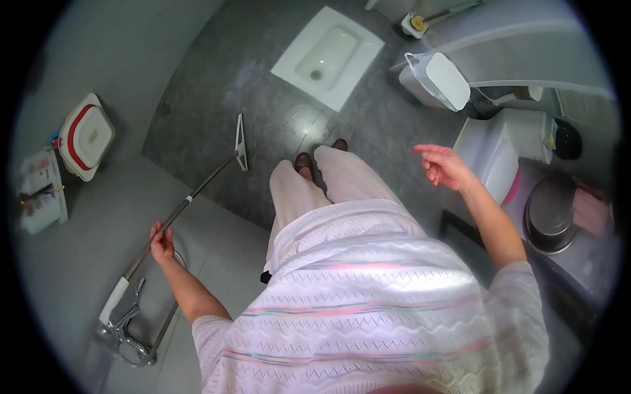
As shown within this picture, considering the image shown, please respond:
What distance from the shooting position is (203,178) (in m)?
1.079

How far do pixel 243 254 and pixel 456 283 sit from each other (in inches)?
31.61

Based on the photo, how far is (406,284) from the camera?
16.6 centimetres

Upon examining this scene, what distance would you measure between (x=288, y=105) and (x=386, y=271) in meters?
1.031

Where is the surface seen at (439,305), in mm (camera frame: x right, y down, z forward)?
(109, 104, 138)

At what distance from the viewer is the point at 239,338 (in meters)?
0.154

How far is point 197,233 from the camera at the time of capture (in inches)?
31.19

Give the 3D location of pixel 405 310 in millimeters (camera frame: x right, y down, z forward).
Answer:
(74, 103, 140)

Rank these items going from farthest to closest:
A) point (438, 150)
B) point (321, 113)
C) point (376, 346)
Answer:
point (321, 113)
point (438, 150)
point (376, 346)

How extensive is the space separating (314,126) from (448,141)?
87.8 cm

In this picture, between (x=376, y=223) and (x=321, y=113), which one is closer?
(x=376, y=223)

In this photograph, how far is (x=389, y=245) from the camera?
0.668 feet

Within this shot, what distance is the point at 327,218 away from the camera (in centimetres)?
35.5

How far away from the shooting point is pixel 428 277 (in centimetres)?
16.1

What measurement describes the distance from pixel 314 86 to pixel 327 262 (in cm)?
107.2

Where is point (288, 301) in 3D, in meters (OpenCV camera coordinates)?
(-0.031, 0.111, 0.178)

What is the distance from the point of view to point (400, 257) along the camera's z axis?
7.29 inches

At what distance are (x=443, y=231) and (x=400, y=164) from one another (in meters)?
0.677

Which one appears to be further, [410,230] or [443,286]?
[410,230]

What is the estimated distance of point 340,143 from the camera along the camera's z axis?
110.4cm

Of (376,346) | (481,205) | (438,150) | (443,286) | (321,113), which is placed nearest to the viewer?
(376,346)

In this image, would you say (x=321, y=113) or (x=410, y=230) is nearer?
(x=410, y=230)

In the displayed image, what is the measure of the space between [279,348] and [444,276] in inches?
6.61
